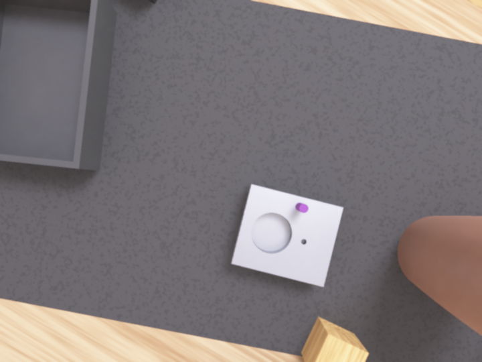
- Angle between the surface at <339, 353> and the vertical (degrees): 90°
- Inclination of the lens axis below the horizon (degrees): 89°
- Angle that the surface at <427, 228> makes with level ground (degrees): 85°
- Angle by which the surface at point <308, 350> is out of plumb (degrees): 0°
